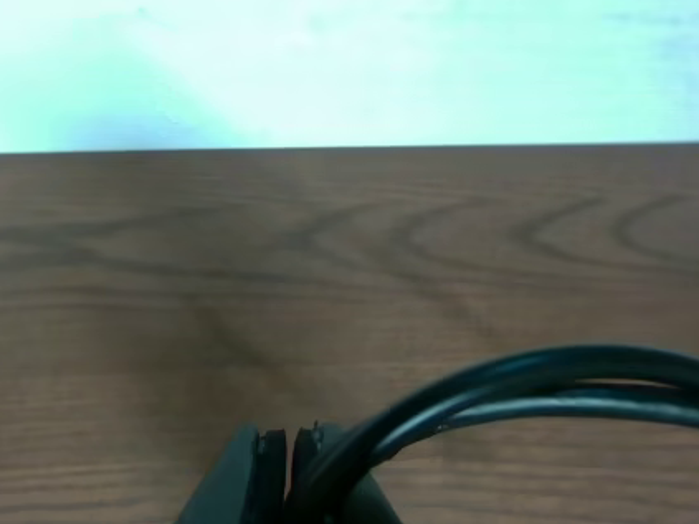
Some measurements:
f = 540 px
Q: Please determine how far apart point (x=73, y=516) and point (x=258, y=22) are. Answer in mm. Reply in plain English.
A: Approximately 360 millimetres.
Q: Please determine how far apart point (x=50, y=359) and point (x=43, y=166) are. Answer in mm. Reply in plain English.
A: Approximately 185 millimetres.
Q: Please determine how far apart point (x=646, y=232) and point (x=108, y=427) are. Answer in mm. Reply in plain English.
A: Approximately 486 millimetres.
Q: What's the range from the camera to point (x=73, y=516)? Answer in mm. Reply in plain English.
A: About 328 millimetres.
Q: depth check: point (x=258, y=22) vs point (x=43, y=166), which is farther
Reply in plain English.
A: I think point (x=43, y=166).
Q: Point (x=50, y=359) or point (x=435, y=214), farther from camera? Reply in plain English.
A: Point (x=435, y=214) lies farther out.
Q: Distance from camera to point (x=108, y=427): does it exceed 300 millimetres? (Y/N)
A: Y
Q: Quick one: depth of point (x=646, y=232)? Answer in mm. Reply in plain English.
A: Close to 518 millimetres.
